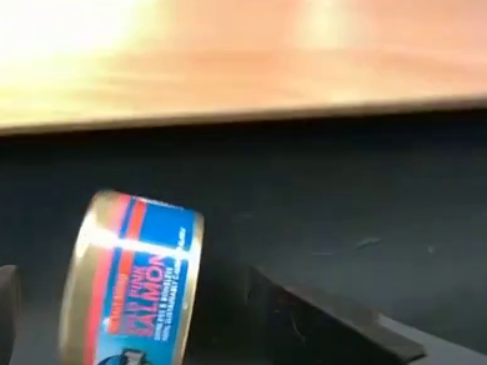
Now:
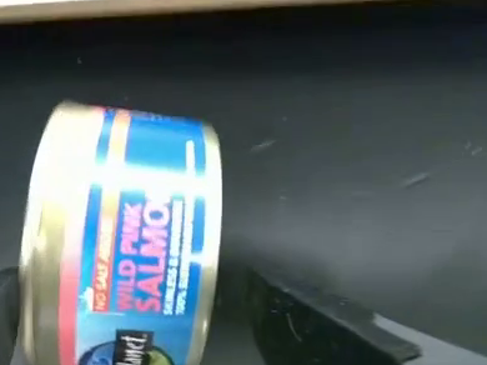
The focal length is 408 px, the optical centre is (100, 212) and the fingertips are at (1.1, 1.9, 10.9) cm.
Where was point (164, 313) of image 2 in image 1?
[154, 339]
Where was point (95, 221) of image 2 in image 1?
[115, 275]
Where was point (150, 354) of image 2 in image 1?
out of view
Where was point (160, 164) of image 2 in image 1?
[162, 239]
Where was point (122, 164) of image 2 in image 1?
[137, 238]
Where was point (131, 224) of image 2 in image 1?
[138, 278]
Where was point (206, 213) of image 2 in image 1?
[187, 274]
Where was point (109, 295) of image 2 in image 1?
[119, 323]
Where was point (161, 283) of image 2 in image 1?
[154, 318]
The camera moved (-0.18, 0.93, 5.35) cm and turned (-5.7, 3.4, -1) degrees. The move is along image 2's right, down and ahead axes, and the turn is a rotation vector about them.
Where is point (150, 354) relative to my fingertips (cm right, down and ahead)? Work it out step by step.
Match in image 1: out of view, so can't triangulate
Depth: about 9.9 cm
Right of the camera = (x - centre x) * depth / focal length = (150 - 100) * 9.9 / 408 = 1.2 cm
Down from the camera = (y - centre y) * depth / focal length = (354 - 212) * 9.9 / 408 = 3.4 cm
From the fingertips = (right, down, depth) - fingertips = (1.2, 3.4, 9.9) - (1.1, 1.9, 10.9) = (0.1, 1.5, -1.0) cm
Would the fingertips close on that exact spot? maybe
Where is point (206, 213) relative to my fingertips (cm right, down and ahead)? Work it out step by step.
Match in image 1: (187, 274)
Lens distortion: small
Corrected for the turn = (187, 274) rotated by (5.7, -3.4, 1) degrees = (160, 234)
Disparity in x = 160 - 206 = -46 px
Pixels from centre = 160 - 100 = 60 px
Depth = (focal length * move right - pixels from centre * move ahead) / disparity = (408 * (-0.18) - 60 * 5.35) / (-46) = (-73.44 - 321) / (-46) = -394.44 / (-46) = 8.6 cm
Right of the camera = (x - centre x) * depth / focal length = (206 - 100) * 8.6 / 408 = 2.2 cm
Down from the camera = (y - centre y) * depth / focal length = (213 - 212) * 8.6 / 408 = 0.0 cm
From the fingertips = (right, down, depth) - fingertips = (2.2, 0.0, 8.6) - (1.1, 1.9, 10.9) = (1.1, -1.9, -2.3) cm
Would the fingertips close on that exact spot? no
